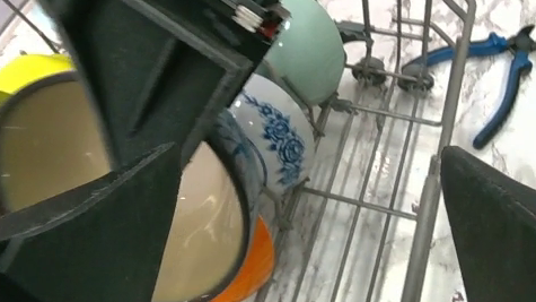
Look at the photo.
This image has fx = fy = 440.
Question: please estimate depth for the white bowl located at 270,117
(A) 16.5 centimeters
(B) 32.2 centimeters
Answer: B

Question: What forward advance puts the fingertips level with the yellow-green bowl located at 26,69?
(A) 28.3 centimeters
(B) 9.0 centimeters
(C) 50.2 centimeters
(D) 16.0 centimeters
Answer: D

Question: Give the horizontal offset in the image from the fingertips to the yellow-green bowl located at 26,69.
(A) 23.3 centimeters to the left
(B) 23.3 centimeters to the right
Answer: A

Question: Is the white bowl located at 270,117 to the gripper's left or to its right?
(A) left
(B) right
Answer: A

